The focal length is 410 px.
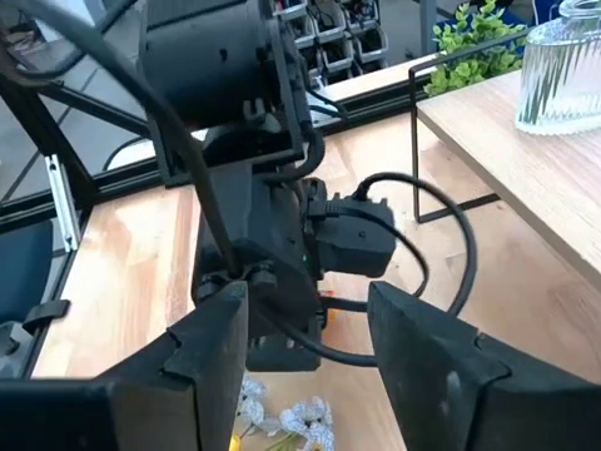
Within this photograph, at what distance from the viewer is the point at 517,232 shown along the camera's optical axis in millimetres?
435

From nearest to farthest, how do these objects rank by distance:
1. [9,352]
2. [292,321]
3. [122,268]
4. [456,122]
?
[292,321]
[456,122]
[122,268]
[9,352]

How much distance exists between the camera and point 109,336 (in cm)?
44.2

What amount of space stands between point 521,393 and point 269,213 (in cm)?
14.8

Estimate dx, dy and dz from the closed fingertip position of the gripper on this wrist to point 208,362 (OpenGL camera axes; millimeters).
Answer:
(-16, -3, 46)

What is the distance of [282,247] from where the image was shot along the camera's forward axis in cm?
18.6

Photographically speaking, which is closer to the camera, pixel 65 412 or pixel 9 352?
pixel 65 412

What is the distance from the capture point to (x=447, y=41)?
47.5 centimetres

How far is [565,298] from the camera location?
370mm

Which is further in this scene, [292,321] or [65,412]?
[292,321]

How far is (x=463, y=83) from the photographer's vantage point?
0.473m

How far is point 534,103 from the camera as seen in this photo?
0.303 m

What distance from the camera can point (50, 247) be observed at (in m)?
1.172

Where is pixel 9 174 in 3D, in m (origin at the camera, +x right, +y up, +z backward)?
(-2.085, 0.364, -2.712)

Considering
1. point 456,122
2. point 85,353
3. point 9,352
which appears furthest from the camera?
point 9,352

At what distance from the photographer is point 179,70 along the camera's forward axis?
18.7 centimetres

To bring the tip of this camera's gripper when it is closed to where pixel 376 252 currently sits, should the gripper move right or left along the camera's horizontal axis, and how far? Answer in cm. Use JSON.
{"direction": "right", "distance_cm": 5.1}

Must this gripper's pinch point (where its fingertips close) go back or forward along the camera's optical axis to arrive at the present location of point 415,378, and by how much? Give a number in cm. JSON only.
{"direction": "back", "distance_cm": 2.9}

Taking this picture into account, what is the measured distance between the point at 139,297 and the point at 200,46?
37.1cm

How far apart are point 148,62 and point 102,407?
0.189 metres

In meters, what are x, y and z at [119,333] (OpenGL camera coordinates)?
(-0.206, -0.123, -0.443)

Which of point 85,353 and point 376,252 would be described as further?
point 85,353

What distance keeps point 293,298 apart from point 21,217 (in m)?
0.664

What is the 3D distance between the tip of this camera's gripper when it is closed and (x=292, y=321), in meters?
0.103

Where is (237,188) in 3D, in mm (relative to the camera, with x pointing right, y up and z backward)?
(-30, 17, -190)

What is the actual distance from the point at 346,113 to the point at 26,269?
0.959 m

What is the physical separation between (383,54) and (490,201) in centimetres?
195.3
